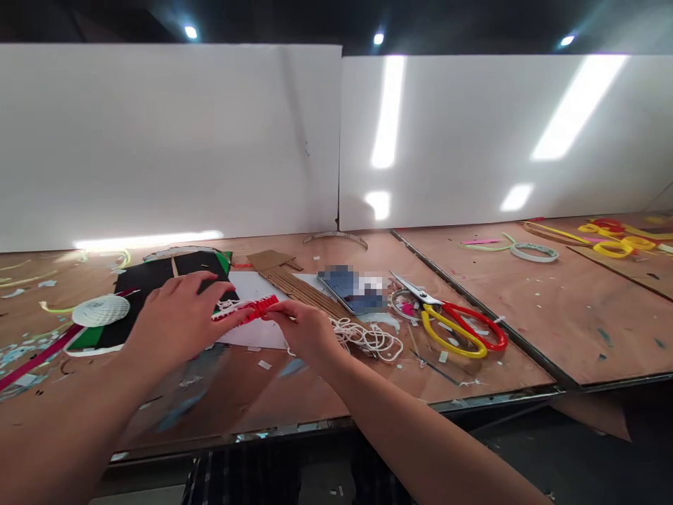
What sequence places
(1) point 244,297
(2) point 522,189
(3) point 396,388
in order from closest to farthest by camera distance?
(3) point 396,388 < (1) point 244,297 < (2) point 522,189

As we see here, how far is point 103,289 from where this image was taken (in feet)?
1.489

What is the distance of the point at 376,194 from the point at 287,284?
42.0 cm

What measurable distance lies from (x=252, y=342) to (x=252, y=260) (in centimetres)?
28.3

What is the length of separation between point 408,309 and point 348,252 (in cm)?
25.2

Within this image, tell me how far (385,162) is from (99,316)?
0.737m

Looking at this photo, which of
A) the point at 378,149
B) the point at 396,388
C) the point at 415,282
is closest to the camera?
the point at 396,388

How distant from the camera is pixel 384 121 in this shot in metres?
0.539

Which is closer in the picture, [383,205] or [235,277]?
[235,277]

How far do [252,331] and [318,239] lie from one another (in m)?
0.399

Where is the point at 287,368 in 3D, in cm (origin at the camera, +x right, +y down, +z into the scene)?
(-6.6, 20.9, 29.2)

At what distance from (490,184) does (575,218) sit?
1.511 feet

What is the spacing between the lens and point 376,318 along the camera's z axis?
0.383 meters

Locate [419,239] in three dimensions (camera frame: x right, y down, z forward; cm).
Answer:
(24.2, -4.9, 68.0)

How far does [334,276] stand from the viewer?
0.504 m

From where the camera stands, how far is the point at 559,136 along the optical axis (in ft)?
2.183

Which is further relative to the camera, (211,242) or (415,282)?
(211,242)

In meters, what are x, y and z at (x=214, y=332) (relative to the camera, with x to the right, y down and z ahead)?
(-0.129, 0.112, 0.222)

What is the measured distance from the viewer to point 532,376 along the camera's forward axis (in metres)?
0.301

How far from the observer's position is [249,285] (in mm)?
454

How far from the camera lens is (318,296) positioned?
0.427 metres

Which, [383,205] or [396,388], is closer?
[396,388]

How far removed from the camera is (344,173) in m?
0.600
